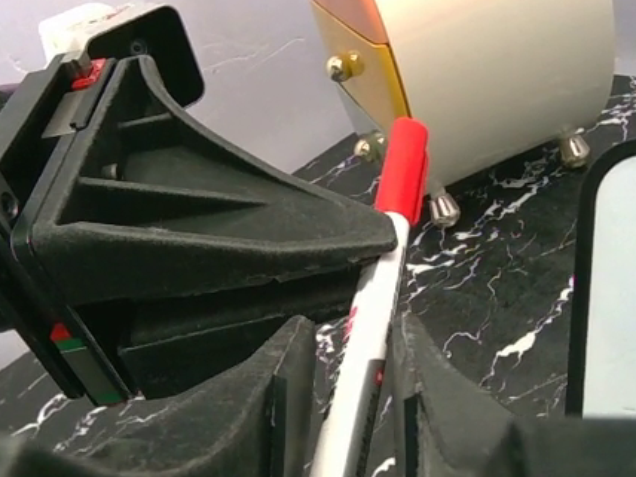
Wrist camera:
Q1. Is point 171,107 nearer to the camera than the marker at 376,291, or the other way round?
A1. the marker at 376,291

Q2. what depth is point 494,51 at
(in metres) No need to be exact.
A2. 0.43 m

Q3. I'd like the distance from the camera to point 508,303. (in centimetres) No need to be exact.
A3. 44 cm

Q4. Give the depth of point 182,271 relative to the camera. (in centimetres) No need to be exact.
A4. 15 cm

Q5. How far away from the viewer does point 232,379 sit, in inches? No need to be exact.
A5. 4 in

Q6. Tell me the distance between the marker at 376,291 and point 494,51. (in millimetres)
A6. 333 mm

